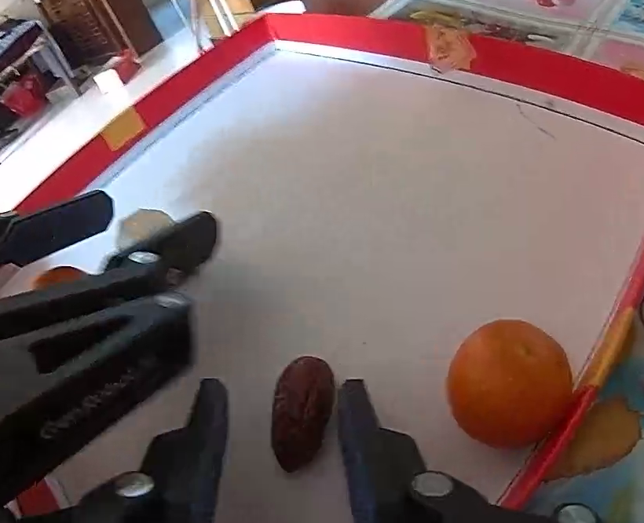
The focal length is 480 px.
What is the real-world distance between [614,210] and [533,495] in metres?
0.099

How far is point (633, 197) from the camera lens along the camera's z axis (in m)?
0.146

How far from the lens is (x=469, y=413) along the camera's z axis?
101mm

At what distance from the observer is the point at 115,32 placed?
296.8cm

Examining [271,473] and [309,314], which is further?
[309,314]

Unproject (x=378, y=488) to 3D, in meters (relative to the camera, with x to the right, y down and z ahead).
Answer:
(0.011, 0.040, 0.079)

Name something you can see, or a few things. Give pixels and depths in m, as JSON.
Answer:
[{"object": "brown date", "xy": [301, 422], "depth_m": 0.120}]

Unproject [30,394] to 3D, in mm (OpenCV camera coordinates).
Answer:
(-51, 23, 71)

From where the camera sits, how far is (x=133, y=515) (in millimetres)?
65

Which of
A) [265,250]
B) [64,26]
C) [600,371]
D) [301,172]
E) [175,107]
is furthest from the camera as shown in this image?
[64,26]

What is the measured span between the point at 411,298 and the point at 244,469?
0.232 feet

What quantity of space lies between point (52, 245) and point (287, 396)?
0.102m

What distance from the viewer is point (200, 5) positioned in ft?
6.245

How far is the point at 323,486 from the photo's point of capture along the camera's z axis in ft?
0.379

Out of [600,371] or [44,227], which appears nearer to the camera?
[600,371]

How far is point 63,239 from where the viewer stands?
15.8 cm

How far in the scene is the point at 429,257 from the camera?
15.5cm

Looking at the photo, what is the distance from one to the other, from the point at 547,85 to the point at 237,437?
185 millimetres
